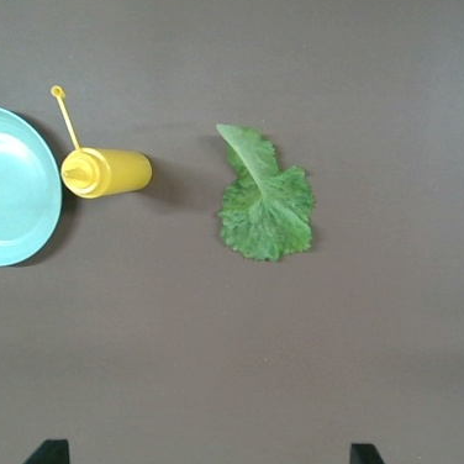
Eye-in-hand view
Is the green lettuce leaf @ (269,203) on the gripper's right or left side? Right.
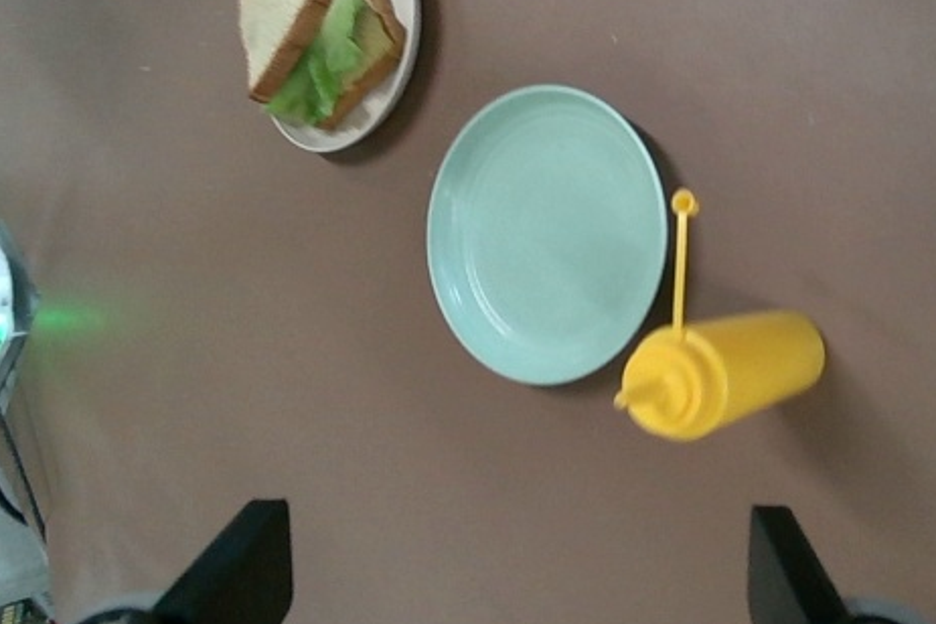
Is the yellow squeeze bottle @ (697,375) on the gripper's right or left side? Right.
